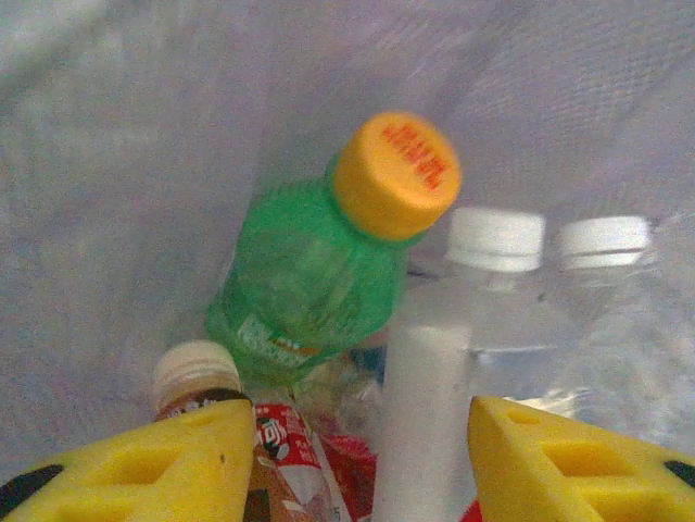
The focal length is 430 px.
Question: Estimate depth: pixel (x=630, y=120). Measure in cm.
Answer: about 12.6 cm

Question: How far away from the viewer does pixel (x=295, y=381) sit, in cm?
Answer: about 20.0 cm

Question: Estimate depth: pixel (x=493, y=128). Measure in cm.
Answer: about 15.1 cm

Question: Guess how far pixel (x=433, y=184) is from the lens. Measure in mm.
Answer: about 102 mm

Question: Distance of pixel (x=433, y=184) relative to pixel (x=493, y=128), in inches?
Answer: about 2.5 in

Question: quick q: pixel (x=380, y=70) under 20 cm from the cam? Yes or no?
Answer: yes

